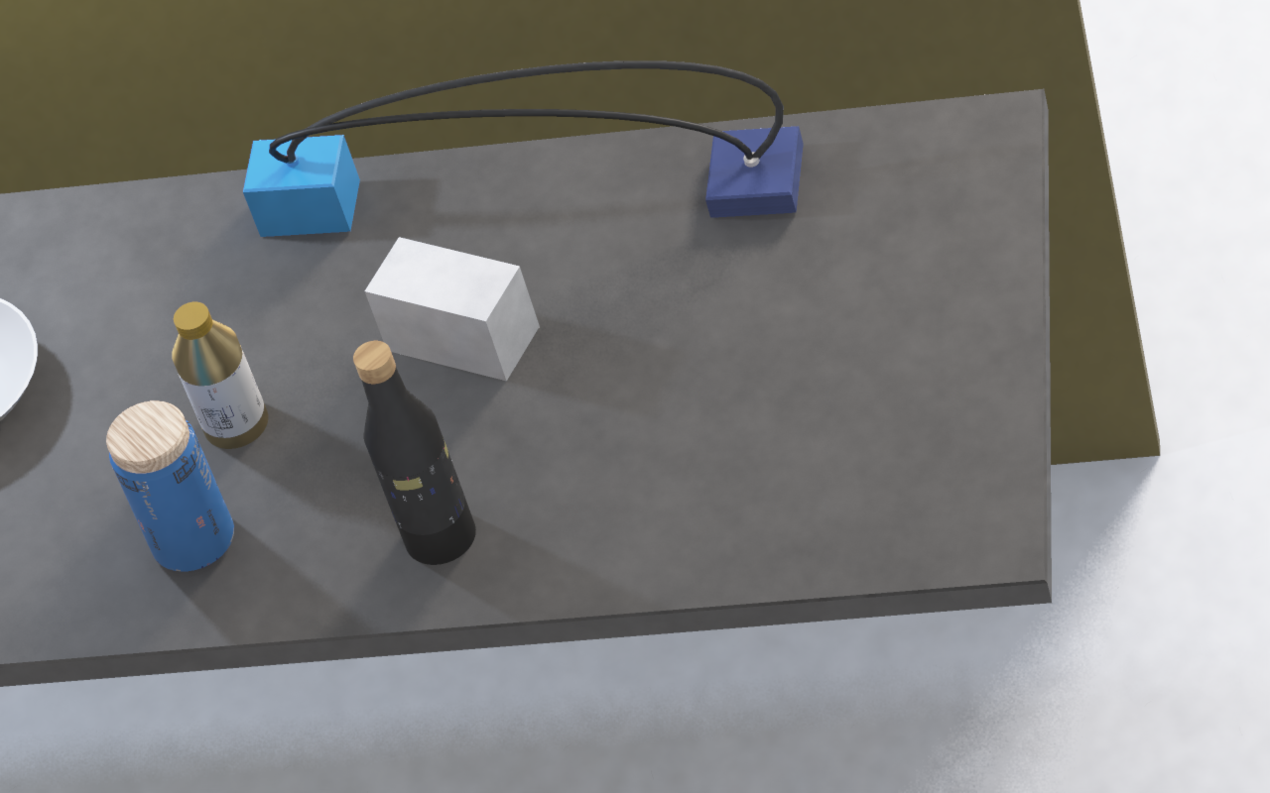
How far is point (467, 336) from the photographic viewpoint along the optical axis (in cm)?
382.3

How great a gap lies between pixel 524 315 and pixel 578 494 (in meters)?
0.183

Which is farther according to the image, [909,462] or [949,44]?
[949,44]

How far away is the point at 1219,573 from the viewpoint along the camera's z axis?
4631 millimetres

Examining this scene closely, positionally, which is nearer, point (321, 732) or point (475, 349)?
point (475, 349)

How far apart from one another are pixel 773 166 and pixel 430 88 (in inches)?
11.77

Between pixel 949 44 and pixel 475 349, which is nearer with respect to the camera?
pixel 475 349

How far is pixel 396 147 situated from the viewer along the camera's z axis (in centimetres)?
443.9

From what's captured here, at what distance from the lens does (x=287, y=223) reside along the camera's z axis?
399.5 cm

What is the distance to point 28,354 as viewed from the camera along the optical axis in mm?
3944

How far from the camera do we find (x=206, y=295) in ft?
13.068

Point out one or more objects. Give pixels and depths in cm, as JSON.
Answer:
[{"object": "bottle", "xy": [217, 379], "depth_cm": 379.7}]

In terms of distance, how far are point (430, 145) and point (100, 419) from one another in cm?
63.7

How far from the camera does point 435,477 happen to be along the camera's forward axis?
3.664 metres

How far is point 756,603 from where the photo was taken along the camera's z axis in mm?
3647

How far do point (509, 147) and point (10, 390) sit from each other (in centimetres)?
48.3

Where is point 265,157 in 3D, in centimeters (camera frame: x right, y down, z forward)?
(-32.1, -20.8, 398.8)

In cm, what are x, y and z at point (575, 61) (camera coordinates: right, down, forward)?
(-5.6, -31.6, 433.5)
